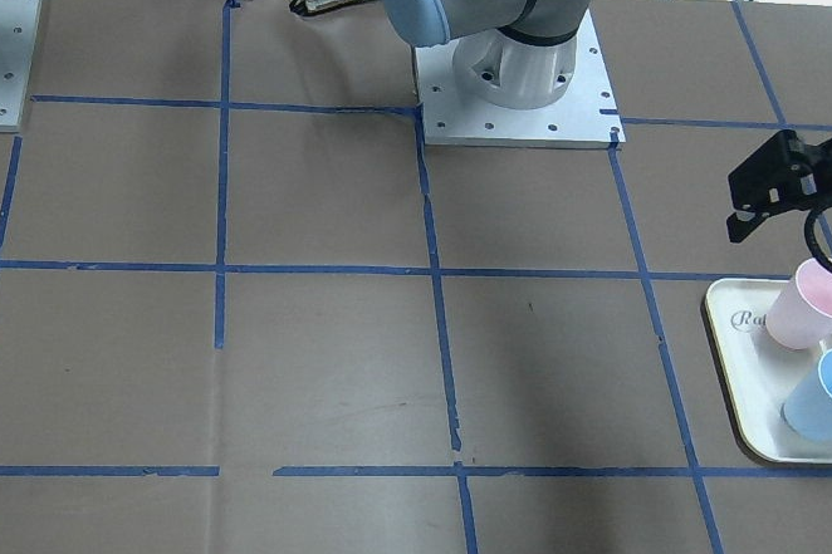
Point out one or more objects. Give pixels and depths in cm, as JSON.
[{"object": "cream plastic tray", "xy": [753, 373], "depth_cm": 93.6}]
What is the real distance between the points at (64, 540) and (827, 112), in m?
1.086
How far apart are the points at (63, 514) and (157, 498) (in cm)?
8.9
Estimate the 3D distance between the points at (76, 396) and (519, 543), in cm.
46.0
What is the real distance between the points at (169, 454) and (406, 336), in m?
0.282
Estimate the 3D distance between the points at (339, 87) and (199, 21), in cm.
21.5
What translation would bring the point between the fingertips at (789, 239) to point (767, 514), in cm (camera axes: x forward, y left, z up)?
19.9, -9.2, -24.7
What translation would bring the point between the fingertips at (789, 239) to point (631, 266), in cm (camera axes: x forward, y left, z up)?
33.5, -1.2, 0.7
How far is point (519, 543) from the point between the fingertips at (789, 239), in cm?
35.6
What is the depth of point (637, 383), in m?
0.928
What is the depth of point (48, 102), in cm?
108.5
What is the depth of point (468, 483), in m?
0.860
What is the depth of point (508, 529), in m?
0.837
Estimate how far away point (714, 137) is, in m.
1.101
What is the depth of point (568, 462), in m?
0.871
